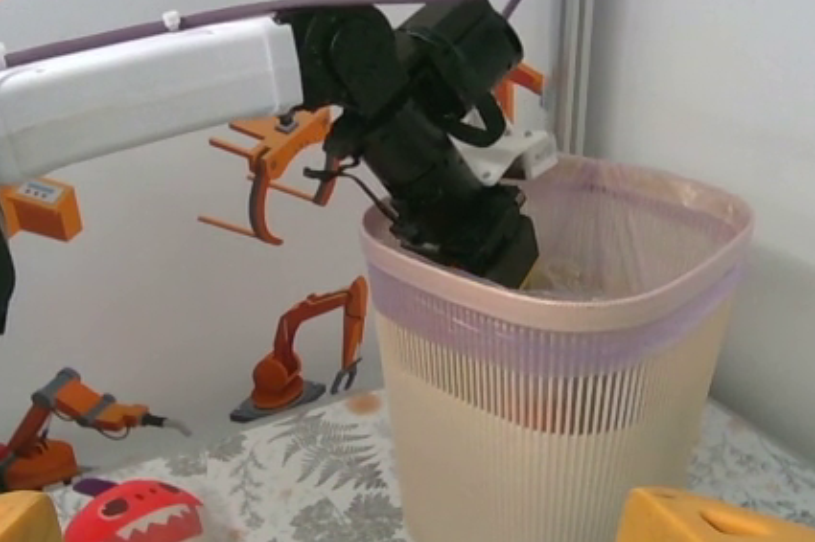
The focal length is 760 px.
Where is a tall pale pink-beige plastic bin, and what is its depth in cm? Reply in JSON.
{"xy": [557, 399], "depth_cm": 47.7}
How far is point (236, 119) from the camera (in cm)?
42.7
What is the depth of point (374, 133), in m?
0.467
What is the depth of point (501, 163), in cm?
53.8
